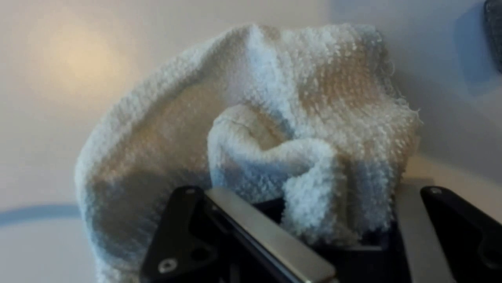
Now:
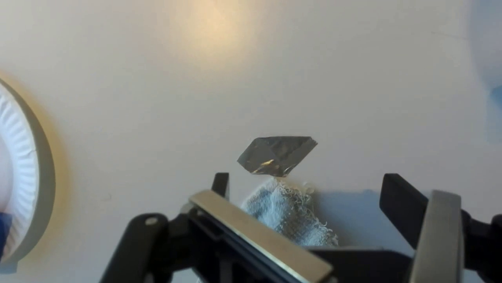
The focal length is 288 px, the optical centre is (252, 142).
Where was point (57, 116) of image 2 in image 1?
out of view
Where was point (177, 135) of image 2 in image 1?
out of view
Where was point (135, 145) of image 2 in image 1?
out of view
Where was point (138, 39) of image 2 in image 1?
out of view
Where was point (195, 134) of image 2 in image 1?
out of view
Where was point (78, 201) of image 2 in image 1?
out of view
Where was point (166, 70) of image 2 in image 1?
out of view
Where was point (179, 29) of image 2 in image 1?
out of view
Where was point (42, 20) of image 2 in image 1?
out of view
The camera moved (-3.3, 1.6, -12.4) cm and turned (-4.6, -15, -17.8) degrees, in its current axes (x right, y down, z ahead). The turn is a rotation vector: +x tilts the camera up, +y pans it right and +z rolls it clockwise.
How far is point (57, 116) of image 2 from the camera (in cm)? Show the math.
Match in image 1: out of view, so can't triangulate
Depth ≈ 28.2 cm
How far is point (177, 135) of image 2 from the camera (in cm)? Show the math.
Match in image 1: out of view, so can't triangulate
Depth ≈ 27.6 cm
